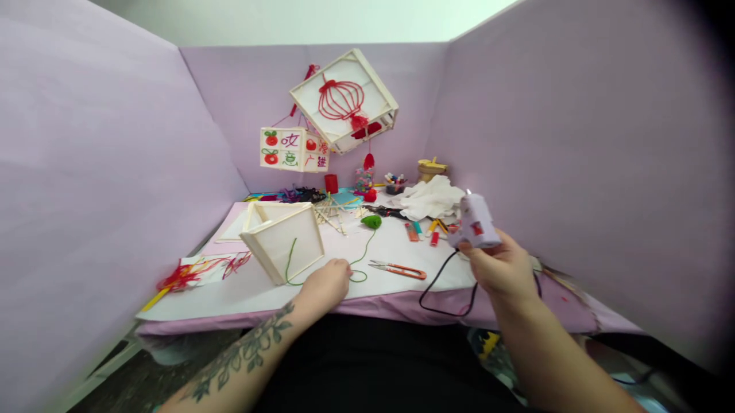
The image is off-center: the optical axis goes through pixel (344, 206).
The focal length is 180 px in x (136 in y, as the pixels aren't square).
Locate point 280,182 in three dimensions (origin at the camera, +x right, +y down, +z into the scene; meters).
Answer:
(-0.289, -0.145, 0.814)

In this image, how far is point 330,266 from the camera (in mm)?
324

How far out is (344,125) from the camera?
450mm

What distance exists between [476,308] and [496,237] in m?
0.261

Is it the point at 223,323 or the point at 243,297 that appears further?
the point at 243,297

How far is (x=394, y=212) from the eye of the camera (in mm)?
587

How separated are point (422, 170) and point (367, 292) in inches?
21.03

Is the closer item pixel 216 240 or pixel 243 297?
pixel 243 297

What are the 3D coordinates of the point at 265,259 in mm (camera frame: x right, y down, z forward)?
(-138, 122, 315)

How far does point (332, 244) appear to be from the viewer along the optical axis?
0.478 m

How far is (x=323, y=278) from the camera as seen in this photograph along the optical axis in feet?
0.974

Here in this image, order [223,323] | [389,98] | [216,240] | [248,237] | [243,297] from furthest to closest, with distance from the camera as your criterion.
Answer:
[216,240] > [389,98] > [243,297] > [223,323] > [248,237]

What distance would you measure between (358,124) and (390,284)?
477mm

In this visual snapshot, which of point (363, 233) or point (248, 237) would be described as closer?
point (248, 237)

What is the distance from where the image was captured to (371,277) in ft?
1.231

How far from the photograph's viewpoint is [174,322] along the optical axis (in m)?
0.315

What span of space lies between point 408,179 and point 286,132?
1.677ft

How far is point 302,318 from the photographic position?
0.244 metres

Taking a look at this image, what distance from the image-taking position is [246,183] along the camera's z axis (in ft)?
2.668

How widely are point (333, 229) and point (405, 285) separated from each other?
10.46 inches

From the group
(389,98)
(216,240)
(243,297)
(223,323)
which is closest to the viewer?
(223,323)

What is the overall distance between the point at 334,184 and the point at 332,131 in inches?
13.41

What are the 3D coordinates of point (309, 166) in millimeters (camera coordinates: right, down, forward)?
(-106, -164, 556)
